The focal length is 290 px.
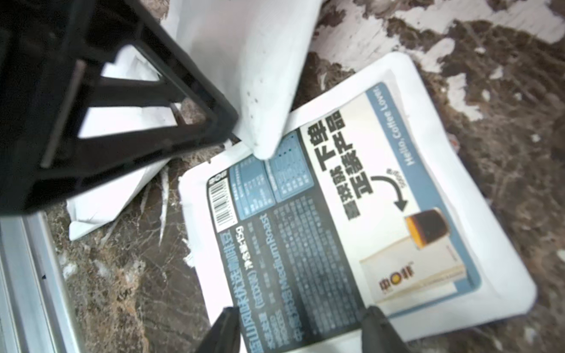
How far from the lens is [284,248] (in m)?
0.12

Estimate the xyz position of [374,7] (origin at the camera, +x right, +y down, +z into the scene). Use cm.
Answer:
(4.4, -7.6, 13.1)

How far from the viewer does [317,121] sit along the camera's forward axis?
4.93 inches

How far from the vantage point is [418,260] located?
10.4 centimetres

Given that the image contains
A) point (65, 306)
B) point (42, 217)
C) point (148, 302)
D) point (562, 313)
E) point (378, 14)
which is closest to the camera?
point (562, 313)

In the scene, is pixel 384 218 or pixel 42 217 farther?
pixel 42 217

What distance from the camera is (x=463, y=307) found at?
99 millimetres

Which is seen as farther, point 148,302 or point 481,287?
point 148,302

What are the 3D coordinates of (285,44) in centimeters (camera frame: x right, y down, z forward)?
(0.2, -5.2, 11.8)

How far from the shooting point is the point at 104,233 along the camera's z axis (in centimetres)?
18.4

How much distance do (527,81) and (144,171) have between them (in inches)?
6.96

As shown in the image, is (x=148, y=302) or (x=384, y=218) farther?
(x=148, y=302)

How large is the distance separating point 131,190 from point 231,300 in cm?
8.0

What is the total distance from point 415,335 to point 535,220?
57 millimetres

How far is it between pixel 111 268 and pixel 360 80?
0.556 feet

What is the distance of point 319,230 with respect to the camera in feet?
0.39

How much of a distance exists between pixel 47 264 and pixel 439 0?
0.882 ft

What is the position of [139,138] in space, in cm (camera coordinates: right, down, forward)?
(-4.6, -1.2, 9.5)

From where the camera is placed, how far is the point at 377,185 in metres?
0.11

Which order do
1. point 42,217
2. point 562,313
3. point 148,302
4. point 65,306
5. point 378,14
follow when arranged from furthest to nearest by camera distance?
1. point 42,217
2. point 65,306
3. point 148,302
4. point 378,14
5. point 562,313

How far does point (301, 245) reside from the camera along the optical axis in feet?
0.40

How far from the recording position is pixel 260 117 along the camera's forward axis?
125 mm
